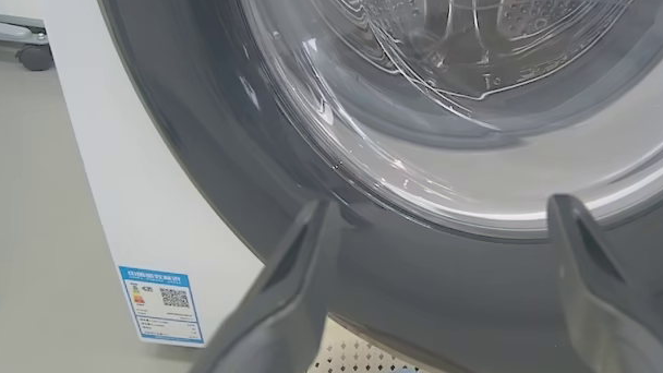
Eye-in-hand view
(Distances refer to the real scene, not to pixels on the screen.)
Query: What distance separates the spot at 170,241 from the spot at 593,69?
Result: 15.4 in
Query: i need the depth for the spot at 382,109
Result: 16.4 in
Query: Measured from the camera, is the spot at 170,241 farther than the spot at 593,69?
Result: yep
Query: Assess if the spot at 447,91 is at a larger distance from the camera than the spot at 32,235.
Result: nope
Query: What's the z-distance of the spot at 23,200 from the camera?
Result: 32.8 in
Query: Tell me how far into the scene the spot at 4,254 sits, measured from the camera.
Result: 29.4 in
